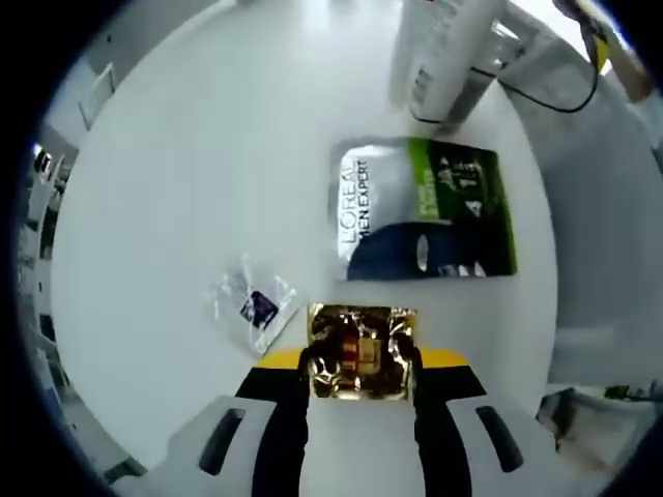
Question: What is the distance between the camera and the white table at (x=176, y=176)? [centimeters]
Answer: Depth: 15.7 centimeters.

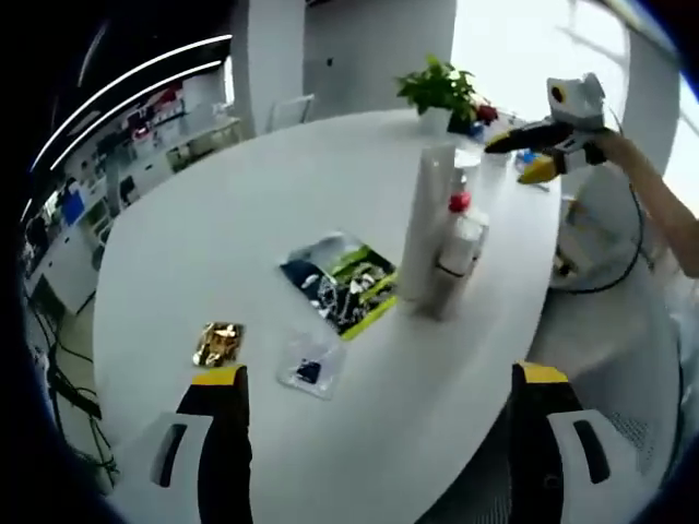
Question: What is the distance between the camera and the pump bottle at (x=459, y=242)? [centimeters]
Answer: Depth: 17.9 centimeters.

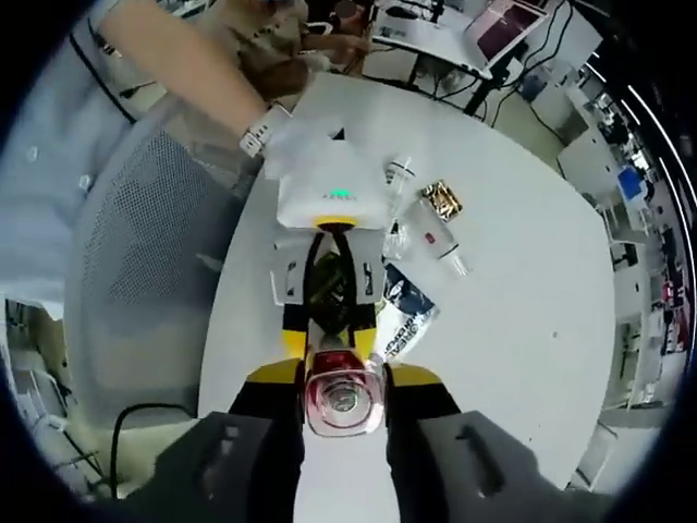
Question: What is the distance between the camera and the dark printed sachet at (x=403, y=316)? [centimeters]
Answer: Depth: 27.2 centimeters.

